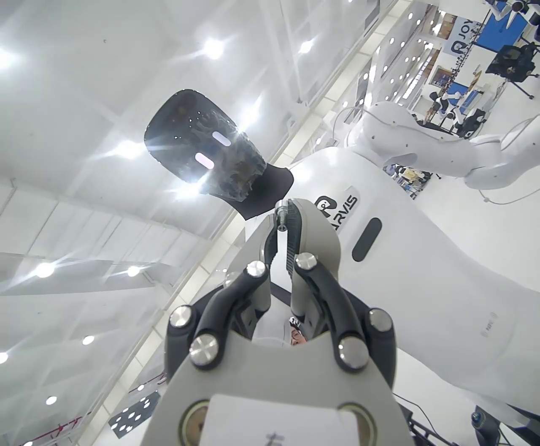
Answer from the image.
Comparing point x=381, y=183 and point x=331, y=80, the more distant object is point x=331, y=80.
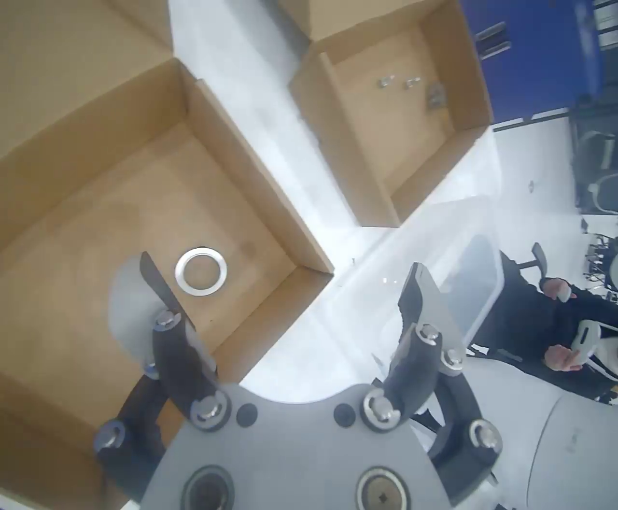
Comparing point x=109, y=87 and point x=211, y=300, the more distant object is point x=211, y=300.
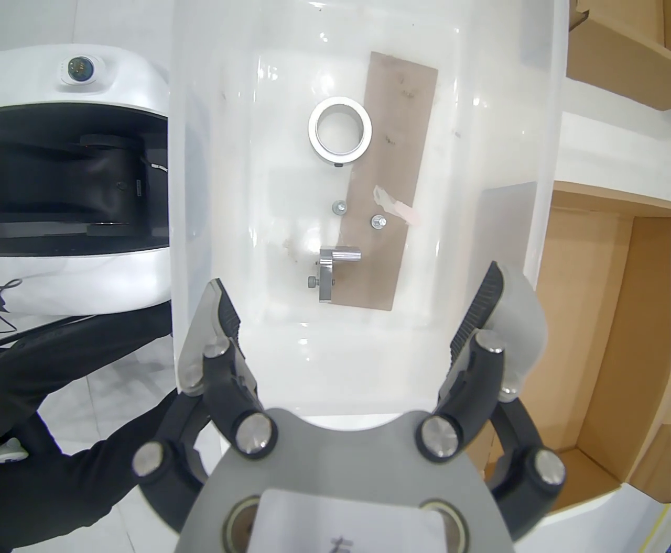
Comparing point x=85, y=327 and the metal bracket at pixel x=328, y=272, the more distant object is point x=85, y=327.
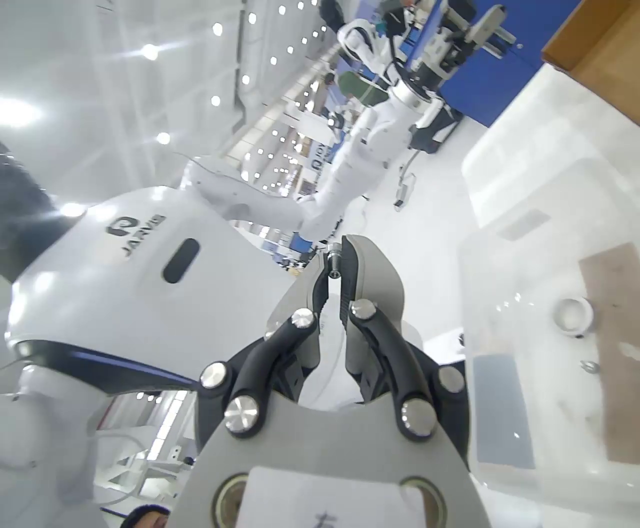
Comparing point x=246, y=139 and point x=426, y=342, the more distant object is point x=246, y=139.
